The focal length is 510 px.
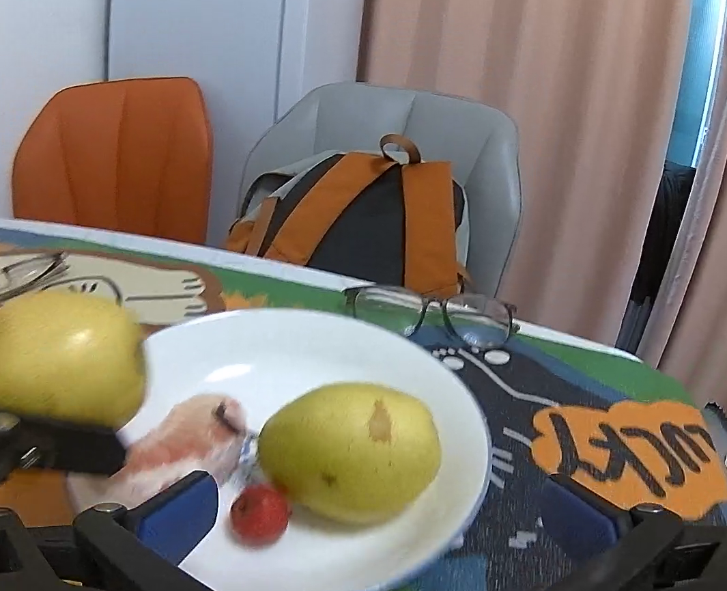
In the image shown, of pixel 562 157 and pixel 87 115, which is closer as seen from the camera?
pixel 87 115

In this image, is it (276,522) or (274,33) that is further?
(274,33)

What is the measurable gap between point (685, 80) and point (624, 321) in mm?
788

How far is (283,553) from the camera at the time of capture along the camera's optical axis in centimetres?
19.6

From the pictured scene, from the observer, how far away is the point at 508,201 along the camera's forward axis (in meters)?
0.689

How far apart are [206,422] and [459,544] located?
0.441ft

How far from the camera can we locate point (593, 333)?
1.463 meters

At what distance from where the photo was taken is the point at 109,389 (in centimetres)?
14.8

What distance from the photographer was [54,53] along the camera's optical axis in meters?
0.916

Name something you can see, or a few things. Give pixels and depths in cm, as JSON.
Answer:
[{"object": "smaller pear", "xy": [352, 450], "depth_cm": 18.7}, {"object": "small red fruit", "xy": [260, 512], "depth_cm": 18.2}, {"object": "orange chair", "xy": [113, 156], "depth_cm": 100.6}, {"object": "white plate", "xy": [297, 559], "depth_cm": 19.3}]

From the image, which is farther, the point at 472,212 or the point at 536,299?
the point at 536,299

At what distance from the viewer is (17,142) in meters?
0.894

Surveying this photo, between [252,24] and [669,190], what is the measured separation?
3.963 feet

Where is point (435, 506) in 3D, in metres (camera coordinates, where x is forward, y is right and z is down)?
(0.206, 0.031, 0.091)

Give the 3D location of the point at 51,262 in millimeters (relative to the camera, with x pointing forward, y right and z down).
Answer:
(445, -314, -42)

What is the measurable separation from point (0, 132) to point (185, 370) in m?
0.956

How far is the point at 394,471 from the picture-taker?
18.9 cm

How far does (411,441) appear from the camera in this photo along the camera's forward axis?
19.8 centimetres
